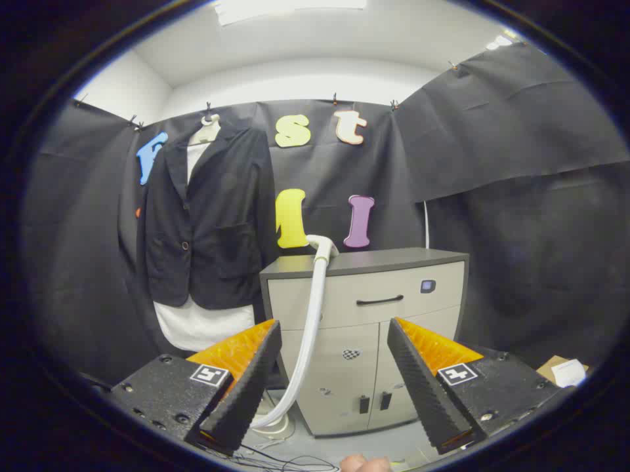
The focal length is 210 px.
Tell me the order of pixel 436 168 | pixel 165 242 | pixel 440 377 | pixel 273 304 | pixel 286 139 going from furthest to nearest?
pixel 286 139 > pixel 436 168 > pixel 165 242 > pixel 273 304 > pixel 440 377

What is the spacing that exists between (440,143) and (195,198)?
38.05 inches

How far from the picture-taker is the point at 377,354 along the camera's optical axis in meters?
0.435

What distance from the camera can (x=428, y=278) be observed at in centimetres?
43.3

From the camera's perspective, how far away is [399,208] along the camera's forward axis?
3.499 feet

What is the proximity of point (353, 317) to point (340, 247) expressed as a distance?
638 millimetres

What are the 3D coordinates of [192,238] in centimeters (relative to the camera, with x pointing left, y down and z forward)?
(32.1, 0.5, 48.5)

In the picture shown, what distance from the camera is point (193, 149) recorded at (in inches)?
20.62

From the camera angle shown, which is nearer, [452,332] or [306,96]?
[452,332]

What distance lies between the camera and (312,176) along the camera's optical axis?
40.71 inches

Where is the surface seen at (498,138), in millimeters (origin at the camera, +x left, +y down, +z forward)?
(-589, -382, 413)

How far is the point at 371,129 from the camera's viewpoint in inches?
41.81

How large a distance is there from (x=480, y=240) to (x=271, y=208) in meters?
0.802

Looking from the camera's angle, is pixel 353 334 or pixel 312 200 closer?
pixel 353 334

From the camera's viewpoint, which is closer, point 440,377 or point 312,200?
point 440,377

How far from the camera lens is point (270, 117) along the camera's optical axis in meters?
1.011

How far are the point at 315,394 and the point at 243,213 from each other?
608 mm

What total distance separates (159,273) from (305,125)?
106.5 centimetres

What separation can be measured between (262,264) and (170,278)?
27.0 cm

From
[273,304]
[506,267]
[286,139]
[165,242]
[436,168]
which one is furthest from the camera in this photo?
[286,139]

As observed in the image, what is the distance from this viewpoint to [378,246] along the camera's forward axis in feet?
3.567

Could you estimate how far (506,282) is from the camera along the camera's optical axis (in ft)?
1.700

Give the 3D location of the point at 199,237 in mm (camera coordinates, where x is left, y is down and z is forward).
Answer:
(299, 4, 488)
